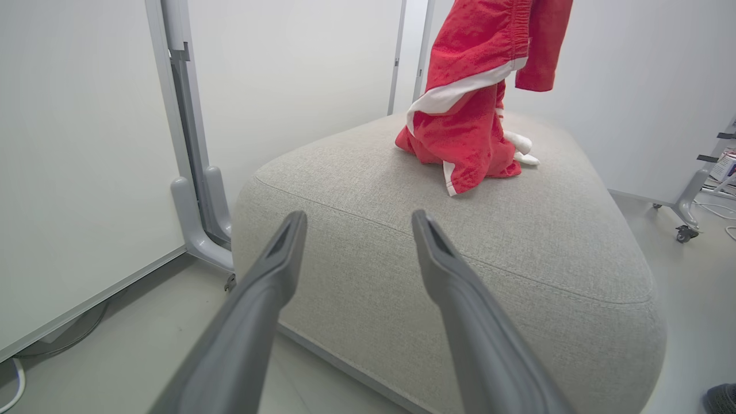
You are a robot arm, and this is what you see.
Measured from the camera, the seat at <517, 248> is 281 millimetres away.
Depth comparison of the clothing at <460, 132> and the spot at pixel <650, 216>: the farther is the spot at pixel <650, 216>.
Of the spot at pixel <589, 210> and the spot at pixel <534, 69>, the shallower in depth is the spot at pixel <534, 69>.
The spot at pixel <98, 16> sits 396 millimetres from the camera.
